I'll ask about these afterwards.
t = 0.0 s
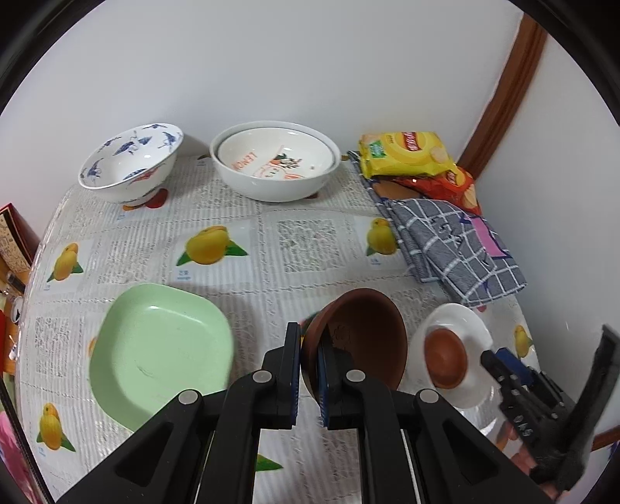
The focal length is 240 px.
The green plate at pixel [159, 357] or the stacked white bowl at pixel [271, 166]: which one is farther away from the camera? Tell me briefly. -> Farther: the stacked white bowl
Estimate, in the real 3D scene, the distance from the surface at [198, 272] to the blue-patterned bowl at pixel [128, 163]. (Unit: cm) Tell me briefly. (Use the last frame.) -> Close to 27.3 centimeters.
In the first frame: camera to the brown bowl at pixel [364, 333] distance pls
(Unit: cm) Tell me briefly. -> Approximately 13.4 centimeters.
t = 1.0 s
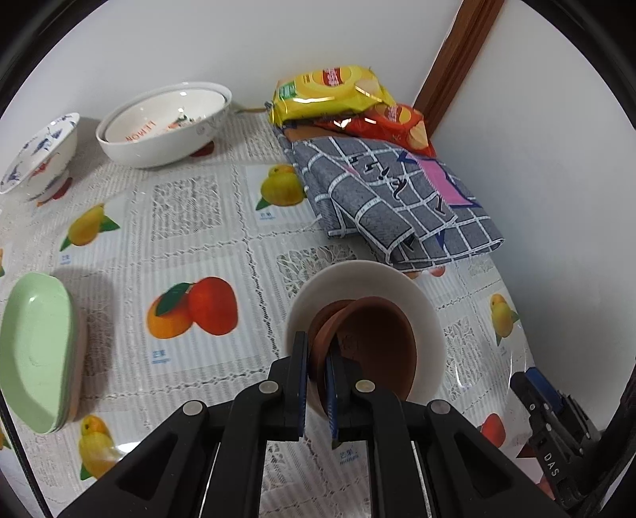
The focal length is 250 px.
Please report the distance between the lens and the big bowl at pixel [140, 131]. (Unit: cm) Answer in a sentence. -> The depth is 25.3 centimeters.
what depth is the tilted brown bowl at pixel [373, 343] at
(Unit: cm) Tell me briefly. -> Somewhere near 13.3 centimeters.
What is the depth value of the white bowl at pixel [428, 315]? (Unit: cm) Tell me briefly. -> 17.7 centimeters.
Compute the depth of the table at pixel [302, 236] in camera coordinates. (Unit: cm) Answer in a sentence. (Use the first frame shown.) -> I'd say 31.4 centimeters.
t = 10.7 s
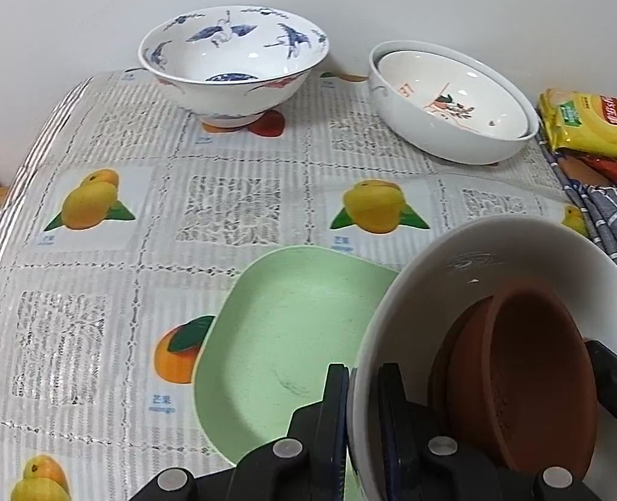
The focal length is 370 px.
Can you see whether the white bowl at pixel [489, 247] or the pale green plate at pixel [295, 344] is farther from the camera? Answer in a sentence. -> It would be the pale green plate.
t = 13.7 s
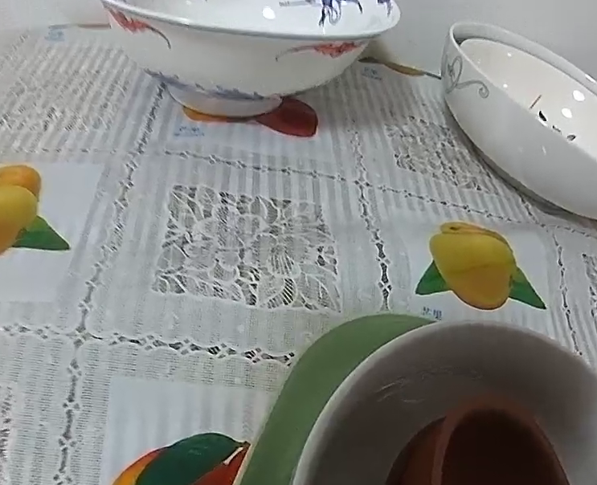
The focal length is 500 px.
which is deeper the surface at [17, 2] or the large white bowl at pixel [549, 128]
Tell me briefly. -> Looks like the surface at [17, 2].
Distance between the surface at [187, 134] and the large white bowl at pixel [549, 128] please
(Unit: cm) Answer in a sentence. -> It comes to 20.2 centimeters.
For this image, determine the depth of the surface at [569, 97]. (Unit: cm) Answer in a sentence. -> The surface at [569, 97] sits about 38.2 centimeters away.
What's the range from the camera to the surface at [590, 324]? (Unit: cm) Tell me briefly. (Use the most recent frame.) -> About 25.7 centimeters.
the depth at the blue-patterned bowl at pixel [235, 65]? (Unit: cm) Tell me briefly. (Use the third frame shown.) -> Roughly 38.0 centimeters.
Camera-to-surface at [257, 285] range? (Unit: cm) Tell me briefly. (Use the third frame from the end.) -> Maybe 21.2 centimeters.
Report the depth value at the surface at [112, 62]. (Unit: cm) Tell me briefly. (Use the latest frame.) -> Close to 32.1 centimeters.
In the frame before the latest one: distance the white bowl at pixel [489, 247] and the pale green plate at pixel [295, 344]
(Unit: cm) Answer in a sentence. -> I get 14.5 centimeters.
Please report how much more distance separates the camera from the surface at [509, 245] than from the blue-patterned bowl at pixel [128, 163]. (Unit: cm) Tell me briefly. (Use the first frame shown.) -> Roughly 14.9 centimeters farther from the camera.
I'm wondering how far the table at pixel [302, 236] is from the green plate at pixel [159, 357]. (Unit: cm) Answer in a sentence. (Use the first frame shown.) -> They're about 22.7 centimeters apart.
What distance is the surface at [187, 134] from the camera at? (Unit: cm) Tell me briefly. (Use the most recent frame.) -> Somewhere near 27.6 centimeters.
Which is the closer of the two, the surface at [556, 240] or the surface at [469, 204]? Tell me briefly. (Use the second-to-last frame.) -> Closer: the surface at [556, 240]
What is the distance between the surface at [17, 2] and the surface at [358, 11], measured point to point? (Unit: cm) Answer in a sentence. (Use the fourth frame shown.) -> I'd say 26.9 centimeters.
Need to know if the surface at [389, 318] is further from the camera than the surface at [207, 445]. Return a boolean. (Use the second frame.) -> True
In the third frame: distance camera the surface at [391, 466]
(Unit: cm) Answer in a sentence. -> I'd estimate 7.0 centimeters.
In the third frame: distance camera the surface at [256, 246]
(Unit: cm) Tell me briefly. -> 27.3 centimeters, roughly.
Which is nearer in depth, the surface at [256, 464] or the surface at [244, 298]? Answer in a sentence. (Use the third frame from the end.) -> The nearer one is the surface at [256, 464].
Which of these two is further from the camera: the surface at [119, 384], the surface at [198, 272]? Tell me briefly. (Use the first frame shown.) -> Probably the surface at [198, 272].
